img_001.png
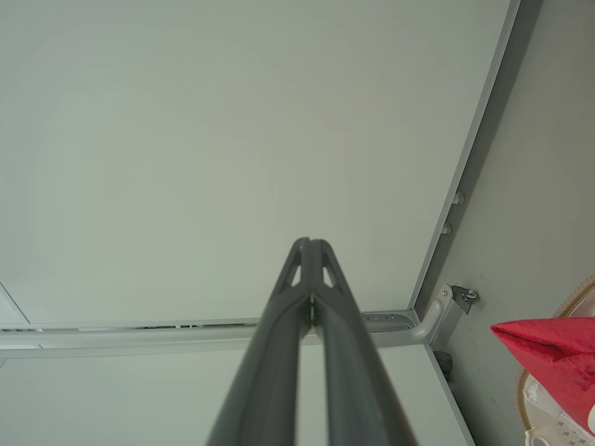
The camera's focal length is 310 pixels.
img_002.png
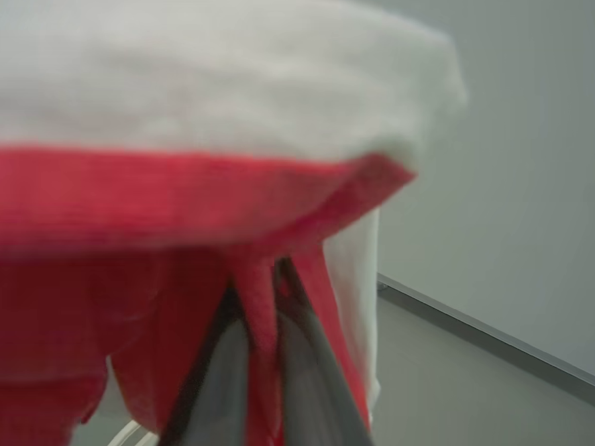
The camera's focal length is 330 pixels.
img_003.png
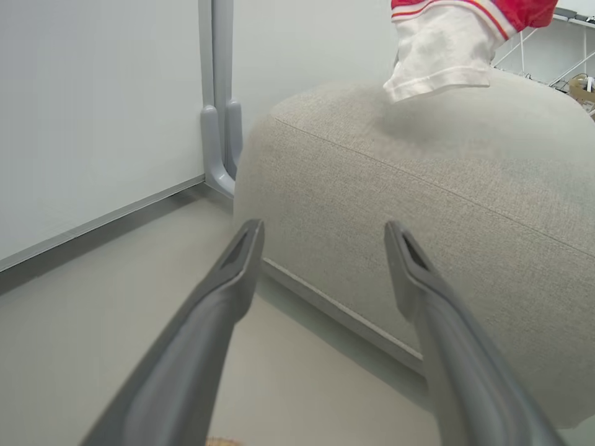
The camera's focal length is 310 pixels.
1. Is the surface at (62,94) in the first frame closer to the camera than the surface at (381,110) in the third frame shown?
No.
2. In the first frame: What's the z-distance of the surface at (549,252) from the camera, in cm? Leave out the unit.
53
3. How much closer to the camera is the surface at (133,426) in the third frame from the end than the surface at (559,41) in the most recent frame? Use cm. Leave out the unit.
173
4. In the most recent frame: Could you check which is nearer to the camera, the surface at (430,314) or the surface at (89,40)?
surface at (430,314)
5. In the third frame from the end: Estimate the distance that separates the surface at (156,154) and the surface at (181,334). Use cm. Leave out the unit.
50
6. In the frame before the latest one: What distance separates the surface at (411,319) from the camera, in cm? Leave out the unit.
72
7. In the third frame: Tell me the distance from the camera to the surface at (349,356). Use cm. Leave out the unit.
50
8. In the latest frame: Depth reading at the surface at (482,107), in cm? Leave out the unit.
45
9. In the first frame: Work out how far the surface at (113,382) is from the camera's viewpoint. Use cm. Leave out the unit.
72
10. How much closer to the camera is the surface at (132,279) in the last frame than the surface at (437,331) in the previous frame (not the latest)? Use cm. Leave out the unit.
15
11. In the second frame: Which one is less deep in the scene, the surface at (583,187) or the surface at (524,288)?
surface at (583,187)
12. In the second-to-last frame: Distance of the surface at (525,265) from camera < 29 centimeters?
No.
